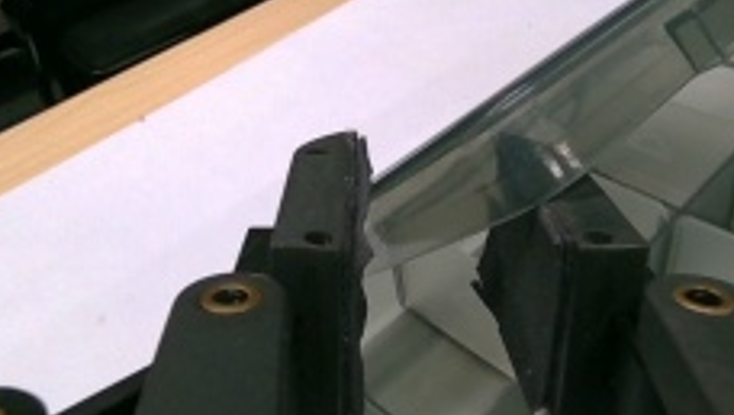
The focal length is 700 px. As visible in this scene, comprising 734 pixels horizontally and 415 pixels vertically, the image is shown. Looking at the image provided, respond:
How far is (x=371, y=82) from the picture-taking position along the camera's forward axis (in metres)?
0.351

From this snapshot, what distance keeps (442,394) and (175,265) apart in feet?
0.388

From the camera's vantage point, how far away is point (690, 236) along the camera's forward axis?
0.624 feet

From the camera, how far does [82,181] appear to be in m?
0.321

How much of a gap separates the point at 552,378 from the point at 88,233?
0.253 m

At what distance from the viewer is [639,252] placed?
0.075m

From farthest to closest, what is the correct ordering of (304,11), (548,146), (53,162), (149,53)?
1. (149,53)
2. (304,11)
3. (53,162)
4. (548,146)

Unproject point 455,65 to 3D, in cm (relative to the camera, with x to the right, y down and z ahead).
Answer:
(4.5, -7.2, 35.2)

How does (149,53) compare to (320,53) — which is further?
(149,53)

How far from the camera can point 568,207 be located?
7.9 cm

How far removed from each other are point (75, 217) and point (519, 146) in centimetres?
26.5

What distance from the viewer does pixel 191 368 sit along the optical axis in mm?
61

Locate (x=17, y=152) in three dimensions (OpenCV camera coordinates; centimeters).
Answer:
(-19.4, -3.1, 38.9)

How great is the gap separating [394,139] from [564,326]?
237 mm

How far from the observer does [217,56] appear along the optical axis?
0.448 metres

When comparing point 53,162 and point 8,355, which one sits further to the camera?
point 53,162

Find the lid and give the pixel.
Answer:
[661,33]

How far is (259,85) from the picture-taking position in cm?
36.5
